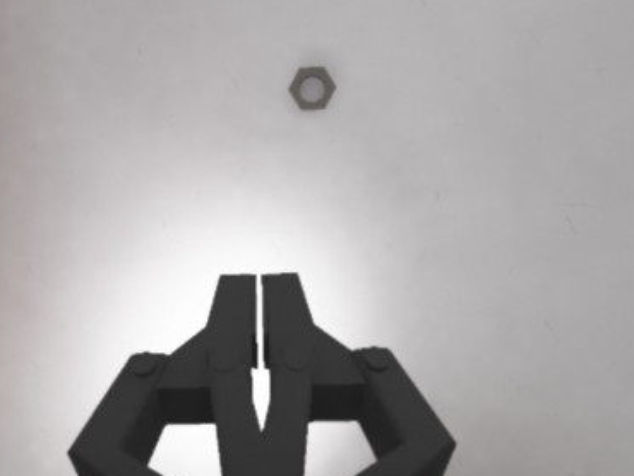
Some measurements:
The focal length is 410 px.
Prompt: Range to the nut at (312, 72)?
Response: 29.6cm

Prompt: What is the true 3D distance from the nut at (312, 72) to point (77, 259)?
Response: 26.5cm

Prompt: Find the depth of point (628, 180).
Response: 34.3cm

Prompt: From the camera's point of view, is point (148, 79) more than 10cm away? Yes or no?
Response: yes

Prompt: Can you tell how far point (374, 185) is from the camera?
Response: 33.9cm

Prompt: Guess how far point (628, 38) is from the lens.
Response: 31.3cm

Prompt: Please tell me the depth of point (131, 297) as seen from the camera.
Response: 36.2cm

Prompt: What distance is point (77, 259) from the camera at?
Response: 35.1cm

